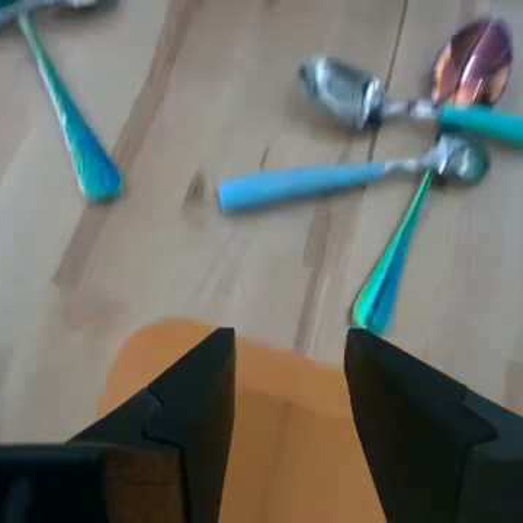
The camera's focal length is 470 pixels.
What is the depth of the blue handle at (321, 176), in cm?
24.9
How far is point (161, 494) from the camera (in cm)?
4.9
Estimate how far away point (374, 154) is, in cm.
25.8
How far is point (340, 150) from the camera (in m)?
0.256
